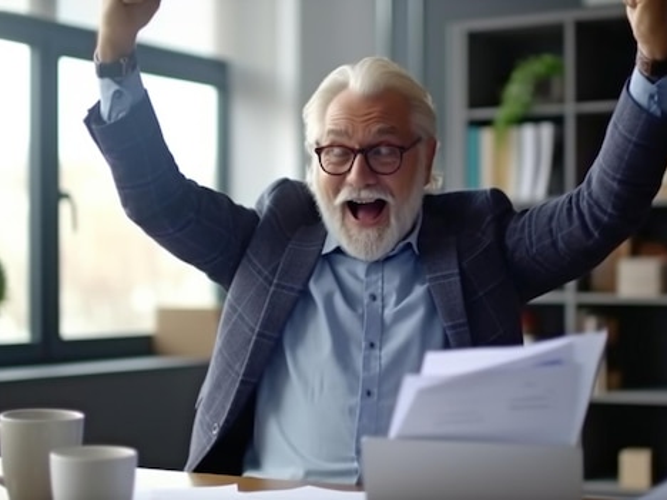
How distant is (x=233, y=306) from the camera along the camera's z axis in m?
1.99

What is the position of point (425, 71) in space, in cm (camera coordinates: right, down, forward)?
(35, -67, 439)

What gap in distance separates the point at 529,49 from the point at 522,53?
0.04 meters

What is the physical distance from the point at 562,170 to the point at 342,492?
266 cm

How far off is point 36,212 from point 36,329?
1.27 feet

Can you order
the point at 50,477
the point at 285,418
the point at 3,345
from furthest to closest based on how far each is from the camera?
the point at 3,345 > the point at 285,418 > the point at 50,477

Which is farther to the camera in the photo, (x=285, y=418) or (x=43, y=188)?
(x=43, y=188)

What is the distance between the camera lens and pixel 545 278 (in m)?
2.00

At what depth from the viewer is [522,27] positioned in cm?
388

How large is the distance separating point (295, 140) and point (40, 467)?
3321 millimetres

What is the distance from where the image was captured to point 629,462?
374 centimetres

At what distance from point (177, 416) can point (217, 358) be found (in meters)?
2.12

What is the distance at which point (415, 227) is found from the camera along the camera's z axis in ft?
6.68

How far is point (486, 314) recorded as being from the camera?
1930 mm

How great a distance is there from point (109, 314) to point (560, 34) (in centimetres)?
186

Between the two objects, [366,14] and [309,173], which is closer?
[309,173]

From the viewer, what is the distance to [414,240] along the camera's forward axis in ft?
6.60

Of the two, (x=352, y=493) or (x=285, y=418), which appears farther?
(x=285, y=418)

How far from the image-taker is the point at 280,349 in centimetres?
197

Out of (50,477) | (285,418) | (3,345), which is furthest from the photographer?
(3,345)

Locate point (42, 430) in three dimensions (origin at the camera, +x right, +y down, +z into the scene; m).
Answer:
(-0.31, 0.19, 1.25)

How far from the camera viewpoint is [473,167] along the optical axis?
3943 millimetres

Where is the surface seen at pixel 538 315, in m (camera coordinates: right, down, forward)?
(0.71, 0.23, 4.02)
